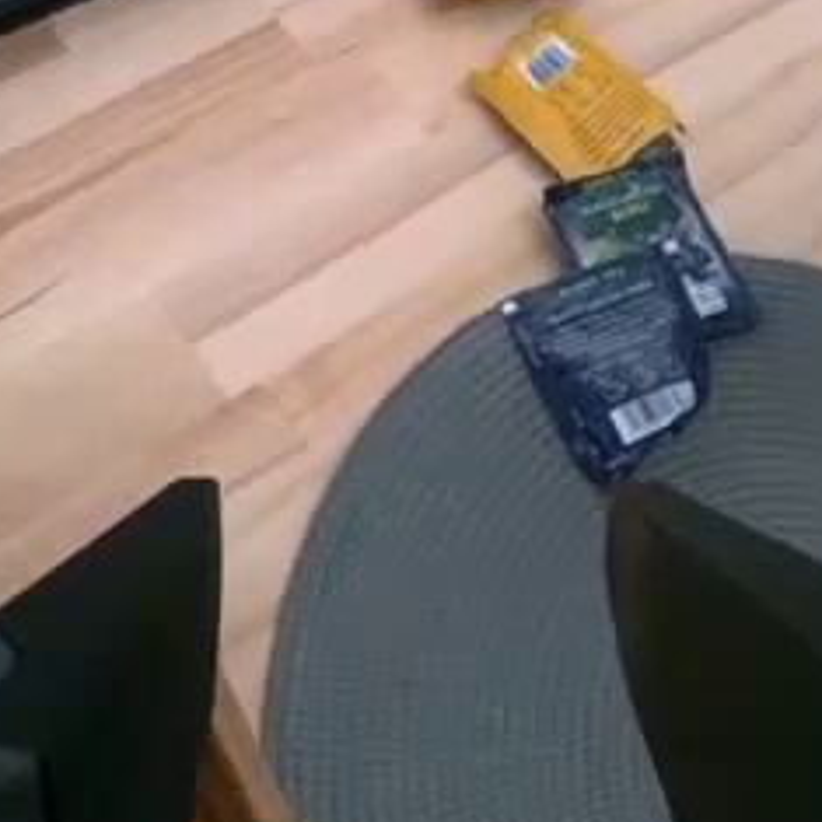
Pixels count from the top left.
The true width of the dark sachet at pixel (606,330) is 6 cm.
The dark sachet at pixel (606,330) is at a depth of 39 cm.
